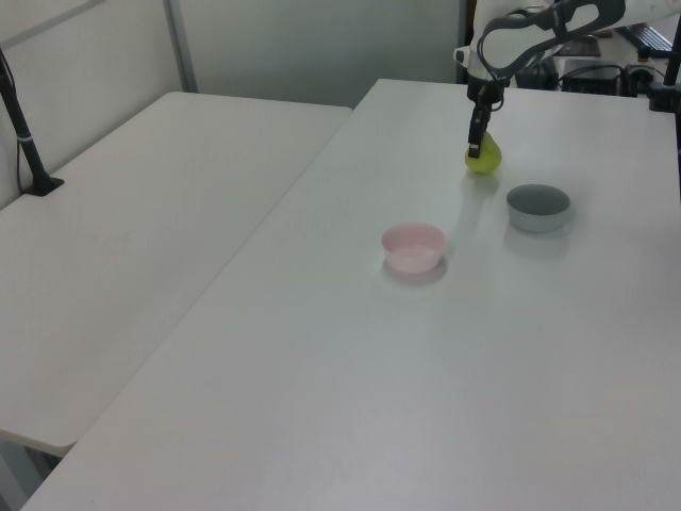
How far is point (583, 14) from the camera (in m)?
1.019
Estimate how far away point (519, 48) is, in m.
1.101
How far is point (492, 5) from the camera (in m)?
1.192
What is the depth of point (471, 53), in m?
1.270
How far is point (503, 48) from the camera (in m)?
1.113
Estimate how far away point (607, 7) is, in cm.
99.7
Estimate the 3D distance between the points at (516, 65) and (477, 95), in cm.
18.6
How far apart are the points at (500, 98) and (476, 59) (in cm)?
10.3
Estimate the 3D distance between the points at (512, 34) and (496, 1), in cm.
12.4
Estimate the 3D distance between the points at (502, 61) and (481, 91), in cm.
17.4
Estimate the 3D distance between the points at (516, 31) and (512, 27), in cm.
1.2
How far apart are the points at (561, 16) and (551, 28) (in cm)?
2.3
